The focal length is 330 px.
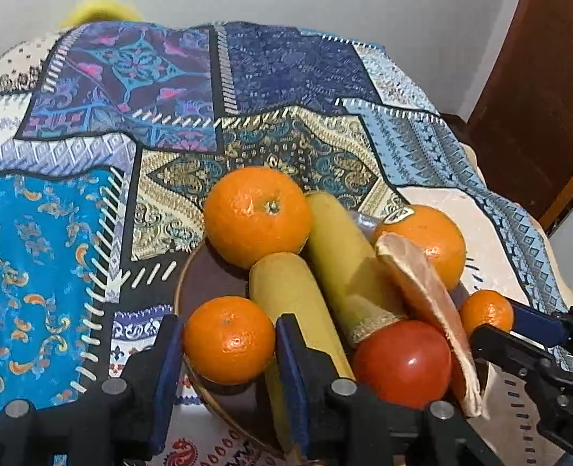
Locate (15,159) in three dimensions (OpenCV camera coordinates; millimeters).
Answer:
(-213, -62, 195)

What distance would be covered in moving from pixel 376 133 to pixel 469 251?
0.17 metres

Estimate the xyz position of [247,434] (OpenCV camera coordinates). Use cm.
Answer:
(-1.3, 8.0, 11.4)

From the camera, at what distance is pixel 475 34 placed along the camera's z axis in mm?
1448

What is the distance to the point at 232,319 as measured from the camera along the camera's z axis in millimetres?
115

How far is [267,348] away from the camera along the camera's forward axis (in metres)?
0.12

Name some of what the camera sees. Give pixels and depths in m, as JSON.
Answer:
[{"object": "banana", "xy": [293, 301], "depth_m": 0.151}, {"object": "plate", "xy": [201, 269], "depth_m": 0.181}, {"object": "small orange", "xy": [227, 339], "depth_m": 0.111}]

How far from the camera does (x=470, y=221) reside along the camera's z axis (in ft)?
0.94

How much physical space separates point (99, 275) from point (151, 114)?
18.3 cm

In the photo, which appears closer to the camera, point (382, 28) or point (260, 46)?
point (260, 46)

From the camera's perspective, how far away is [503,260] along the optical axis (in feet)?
0.87

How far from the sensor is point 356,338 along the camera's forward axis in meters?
0.16

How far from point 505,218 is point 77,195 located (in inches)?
15.59

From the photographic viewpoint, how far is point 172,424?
126 mm

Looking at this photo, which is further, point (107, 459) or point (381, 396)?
point (381, 396)

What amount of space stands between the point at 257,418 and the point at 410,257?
0.10m

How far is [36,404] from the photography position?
11.1cm

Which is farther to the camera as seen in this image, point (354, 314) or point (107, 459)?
point (354, 314)
